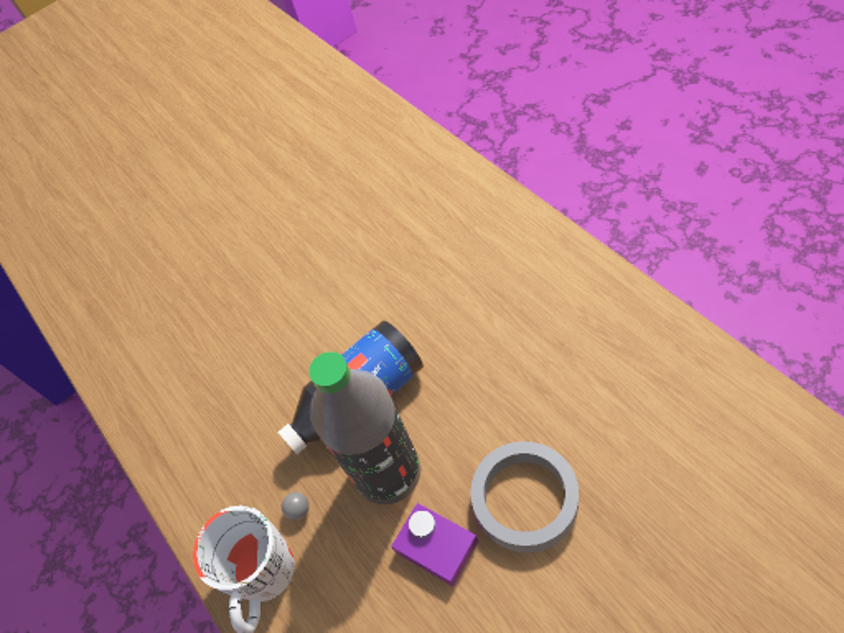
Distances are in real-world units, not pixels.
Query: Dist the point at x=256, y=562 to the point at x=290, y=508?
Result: 6.2 centimeters
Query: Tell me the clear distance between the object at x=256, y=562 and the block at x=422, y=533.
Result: 9.7 centimeters
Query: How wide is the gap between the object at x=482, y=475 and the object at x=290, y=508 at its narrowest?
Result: 16.3 centimeters
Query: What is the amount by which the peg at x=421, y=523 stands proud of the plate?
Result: 1.1 centimeters
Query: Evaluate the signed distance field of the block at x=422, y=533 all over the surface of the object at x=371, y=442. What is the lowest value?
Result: 1.9 centimeters
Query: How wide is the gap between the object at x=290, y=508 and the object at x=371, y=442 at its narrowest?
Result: 4.8 centimeters
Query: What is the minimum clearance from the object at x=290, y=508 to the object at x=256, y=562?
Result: 1.8 centimeters
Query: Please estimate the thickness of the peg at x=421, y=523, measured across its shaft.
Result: 2.4 centimeters
